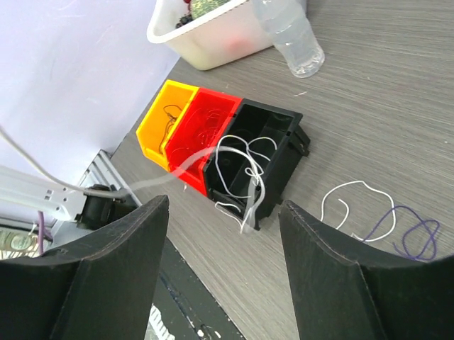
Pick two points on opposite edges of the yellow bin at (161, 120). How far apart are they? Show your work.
Actual size ≈ 17.8 cm
Opposite edges: (150, 158), (177, 82)
Apparent size = √((177 - 150)² + (158 - 82)²) = 81 px
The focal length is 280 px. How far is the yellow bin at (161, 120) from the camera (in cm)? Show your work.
Depth = focal length × actual size / apparent size = 280 × 17.8 / 81 = 61.5 cm
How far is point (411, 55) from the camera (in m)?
0.41
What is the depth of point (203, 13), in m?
0.59
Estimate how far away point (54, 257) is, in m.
0.07
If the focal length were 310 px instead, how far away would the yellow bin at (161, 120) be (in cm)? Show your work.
Depth = focal length × actual size / apparent size = 310 × 17.8 / 81 = 68.1 cm
